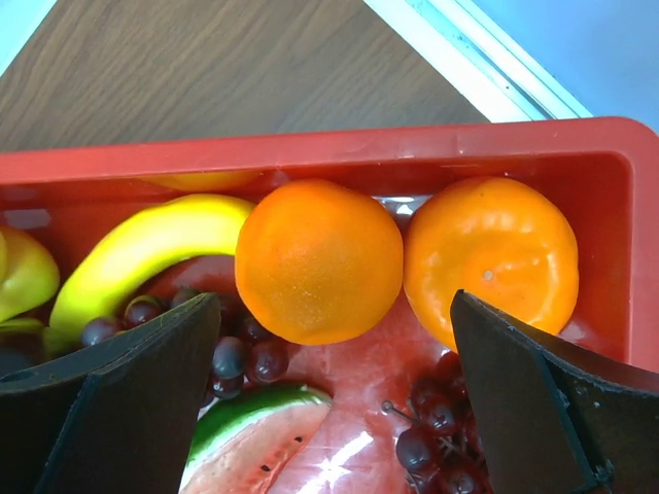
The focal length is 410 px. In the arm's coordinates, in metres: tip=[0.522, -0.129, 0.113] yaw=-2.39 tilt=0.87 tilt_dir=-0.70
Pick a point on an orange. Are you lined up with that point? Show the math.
Orange: pixel (319, 249)
Spot straight below the gripper: (337, 298)
Error right in the picture ≈ -0.006 m
Error up in the picture ≈ 0.019 m
Picture right, in the arm's axes = (cos(yaw), sin(yaw)) = (cos(-2.39), sin(-2.39)) = (-0.731, -0.683)
Picture up, in the arm's axes = (-sin(yaw), cos(yaw)) = (0.683, -0.731)
Move = error right × picture right + error up × picture up = -0.006 × (-0.731, -0.683) + 0.019 × (0.683, -0.731) = (0.017, -0.010) m
Target = tip + move = (0.522, -0.129) + (0.017, -0.010) = (0.539, -0.139) m
Distance to move = √(0.017² + (-0.010)²) = 0.01972 m
Lined up (within 0.02 m)? 0.01972 < 0.02, so yes
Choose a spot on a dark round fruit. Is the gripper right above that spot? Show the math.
Dark round fruit: pixel (230, 357)
Spot straight below the gripper: (337, 298)
Error right in the picture ≈ -0.055 m
Error up in the picture ≈ -0.032 m
Picture right, in the arm's axes = (cos(yaw), sin(yaw)) = (cos(-2.39), sin(-2.39)) = (-0.731, -0.683)
Picture up, in the arm's axes = (-sin(yaw), cos(yaw)) = (0.683, -0.731)
Move = error right × picture right + error up × picture up = -0.055 × (-0.731, -0.683) + (-0.032) × (0.683, -0.731) = (0.018, 0.061) m
Target = tip + move = (0.522, -0.129) + (0.018, 0.061) = (0.540, -0.068) m
Distance to move = √(0.018² + 0.061²) = 0.064 m
Lined up (within 0.02 m)? 0.064 ≥ 0.02, so no
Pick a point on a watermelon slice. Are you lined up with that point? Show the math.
Watermelon slice: pixel (248, 436)
Spot straight below the gripper: (337, 298)
Error right in the picture ≈ -0.057 m
Error up in the picture ≈ -0.084 m
Picture right, in the arm's axes = (cos(yaw), sin(yaw)) = (cos(-2.39), sin(-2.39)) = (-0.731, -0.683)
Picture up, in the arm's axes = (-sin(yaw), cos(yaw)) = (0.683, -0.731)
Move = error right × picture right + error up × picture up = -0.057 × (-0.731, -0.683) + (-0.084) × (0.683, -0.731) = (-0.016, 0.100) m
Target = tip + move = (0.522, -0.129) + (-0.016, 0.100) = (0.506, -0.029) m
Distance to move = √((-0.016)² + 0.100²) = 0.101 m
Lined up (within 0.02 m)? 0.101 ≥ 0.02, so no
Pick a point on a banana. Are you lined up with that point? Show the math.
Banana: pixel (177, 231)
Spot straight below the gripper: (337, 298)
Error right in the picture ≈ -0.089 m
Error up in the picture ≈ 0.027 m
Picture right, in the arm's axes = (cos(yaw), sin(yaw)) = (cos(-2.39), sin(-2.39)) = (-0.731, -0.683)
Picture up, in the arm's axes = (-sin(yaw), cos(yaw)) = (0.683, -0.731)
Move = error right × picture right + error up × picture up = -0.089 × (-0.731, -0.683) + 0.027 × (0.683, -0.731) = (0.083, 0.041) m
Target = tip + move = (0.522, -0.129) + (0.083, 0.041) = (0.605, -0.088) m
Distance to move = √(0.083² + 0.041²) = 0.093 m
Lined up (within 0.02 m)? 0.093 ≥ 0.02, so no
